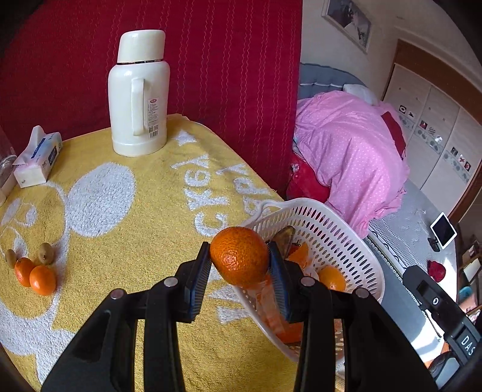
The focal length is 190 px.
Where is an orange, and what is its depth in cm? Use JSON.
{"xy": [238, 251], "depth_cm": 9.8}
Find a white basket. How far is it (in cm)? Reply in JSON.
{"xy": [333, 244], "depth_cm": 21.8}
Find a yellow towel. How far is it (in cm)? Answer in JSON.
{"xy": [121, 221], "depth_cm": 21.4}
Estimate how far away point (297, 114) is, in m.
1.166
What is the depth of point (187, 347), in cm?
13.4
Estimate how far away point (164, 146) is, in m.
0.358
